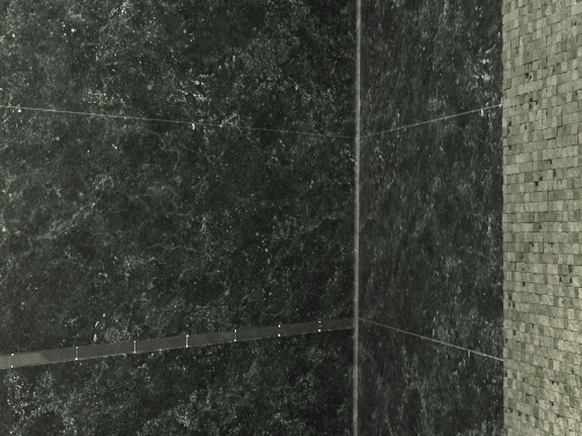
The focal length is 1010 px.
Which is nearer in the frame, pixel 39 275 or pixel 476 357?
pixel 476 357

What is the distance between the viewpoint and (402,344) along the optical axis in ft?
9.00

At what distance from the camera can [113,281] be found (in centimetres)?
262

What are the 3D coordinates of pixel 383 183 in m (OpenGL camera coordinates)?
(0.26, 0.10, -2.90)

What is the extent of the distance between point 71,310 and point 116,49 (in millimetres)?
633

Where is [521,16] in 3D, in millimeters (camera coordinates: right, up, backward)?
(469, 418, -2045)

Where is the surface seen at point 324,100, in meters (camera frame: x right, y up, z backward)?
(0.10, 0.35, -3.05)

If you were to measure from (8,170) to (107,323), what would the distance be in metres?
0.43

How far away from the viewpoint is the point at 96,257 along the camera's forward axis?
8.50 ft

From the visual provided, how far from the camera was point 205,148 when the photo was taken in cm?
278

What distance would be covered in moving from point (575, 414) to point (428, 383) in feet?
2.48

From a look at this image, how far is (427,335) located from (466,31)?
0.77 meters

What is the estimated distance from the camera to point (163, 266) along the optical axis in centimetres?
271

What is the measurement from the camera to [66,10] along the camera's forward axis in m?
2.54

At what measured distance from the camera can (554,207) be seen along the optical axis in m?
1.90

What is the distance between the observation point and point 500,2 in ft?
7.04

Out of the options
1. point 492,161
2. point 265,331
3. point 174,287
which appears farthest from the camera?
point 265,331

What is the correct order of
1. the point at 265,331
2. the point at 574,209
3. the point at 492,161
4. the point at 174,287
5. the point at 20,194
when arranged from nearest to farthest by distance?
the point at 574,209
the point at 492,161
the point at 20,194
the point at 174,287
the point at 265,331

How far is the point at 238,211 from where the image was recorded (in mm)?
2854

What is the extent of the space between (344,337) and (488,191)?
1029 millimetres

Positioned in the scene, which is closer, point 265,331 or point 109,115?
point 109,115

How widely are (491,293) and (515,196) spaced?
25 cm

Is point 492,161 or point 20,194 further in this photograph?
point 20,194
